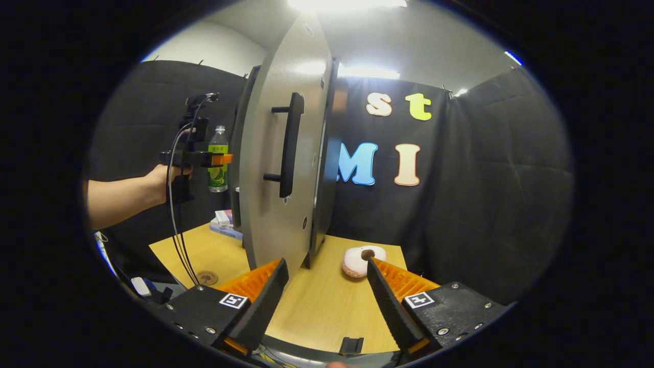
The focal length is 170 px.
> Looking at this photo, is the point at <447, 130> or the small round coaster near <207, 277> farther from where the picture was taken?
point at <447, 130>
> Looking at this photo, is the pale wooden desk near <327, 306> or the dark bar handle near <288, 145> farther from where the picture was taken?
pale wooden desk
> Looking at this photo, is the point at <376, 231> or the point at <323, 139> farther from where the picture was taken?
point at <376, 231>
> Looking at this photo, is the point at <431, 238> or the point at <220, 230> farther from where the picture was taken?
point at <431, 238>
